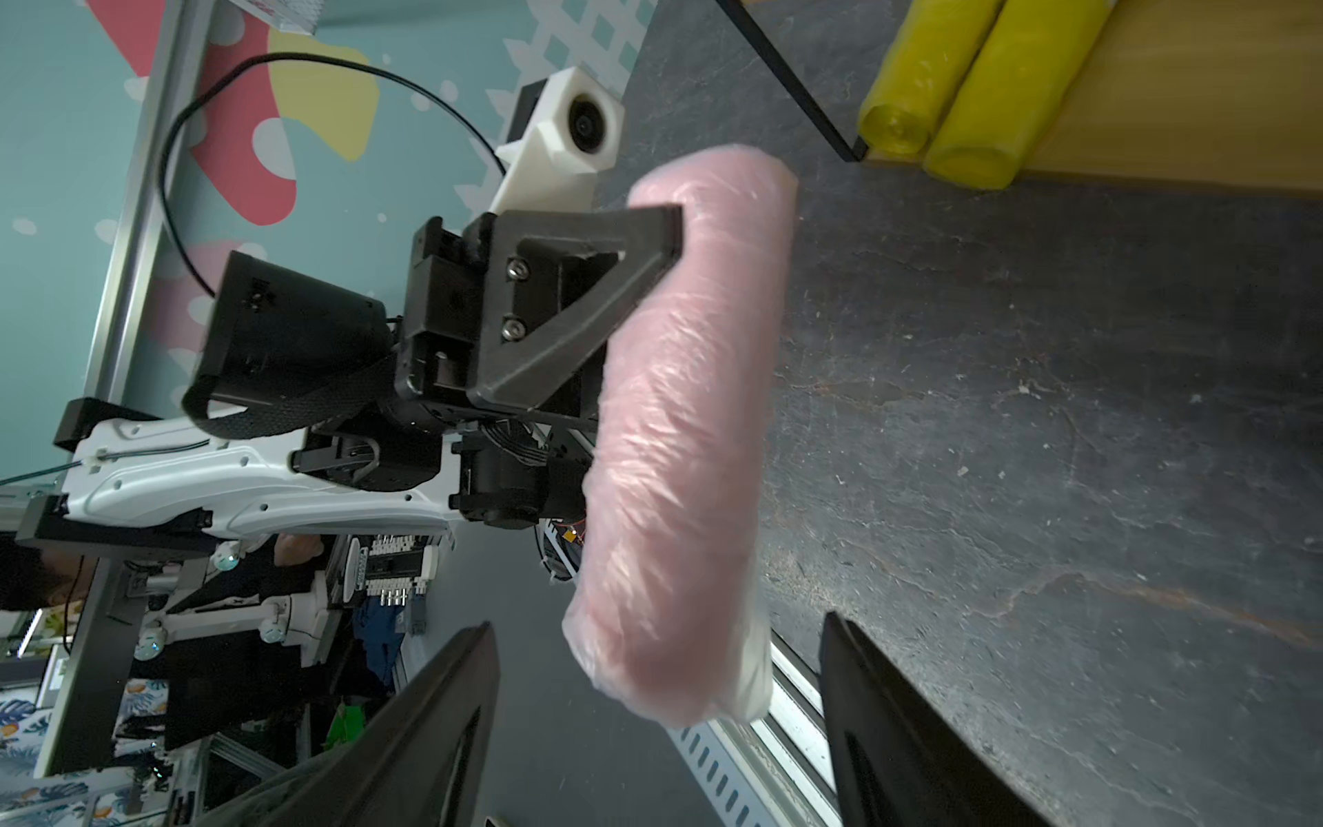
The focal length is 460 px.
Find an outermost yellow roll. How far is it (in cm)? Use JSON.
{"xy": [1044, 32], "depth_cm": 24.6}
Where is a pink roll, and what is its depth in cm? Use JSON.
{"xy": [668, 630], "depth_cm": 10.9}
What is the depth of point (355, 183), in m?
0.555
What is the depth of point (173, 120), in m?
0.440
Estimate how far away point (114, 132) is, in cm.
43.6
